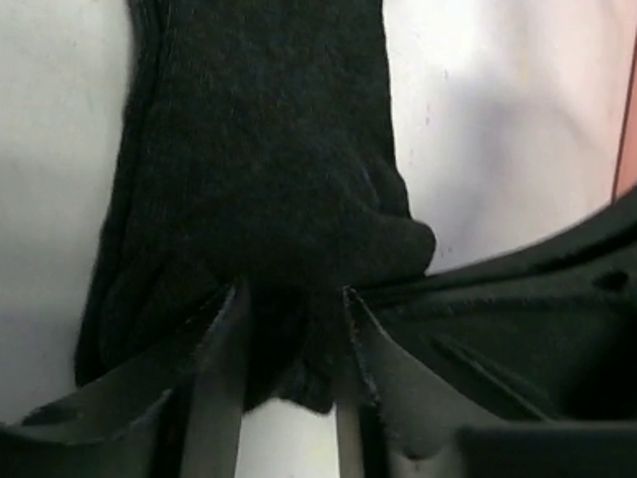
What lateral offset separates the black sock from the gripper's fingertips?
Left by 9 millimeters.

Depth of the black sock from the viewer?
158 millimeters.

